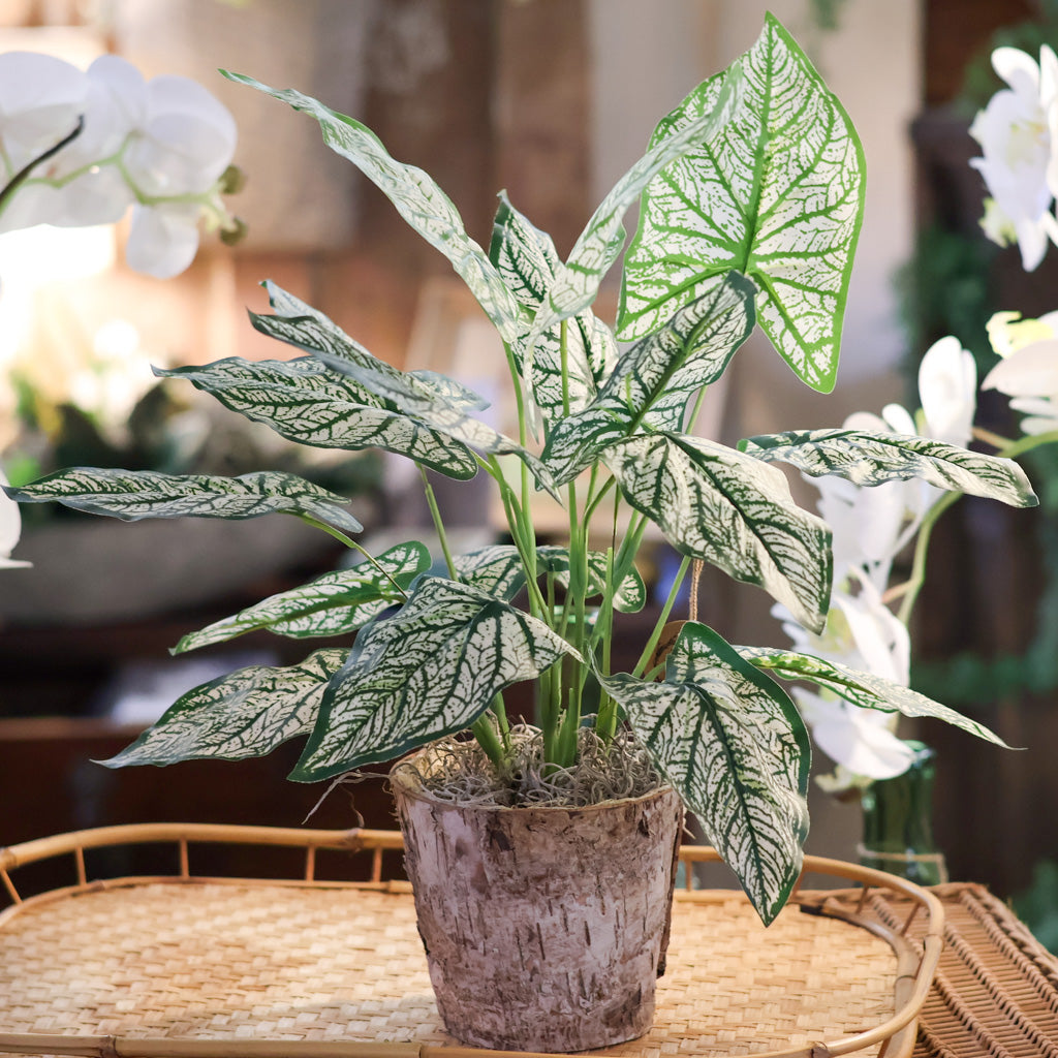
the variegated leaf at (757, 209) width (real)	4 inches.
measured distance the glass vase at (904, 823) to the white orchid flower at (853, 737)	7 inches.
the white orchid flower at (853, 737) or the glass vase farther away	The glass vase.
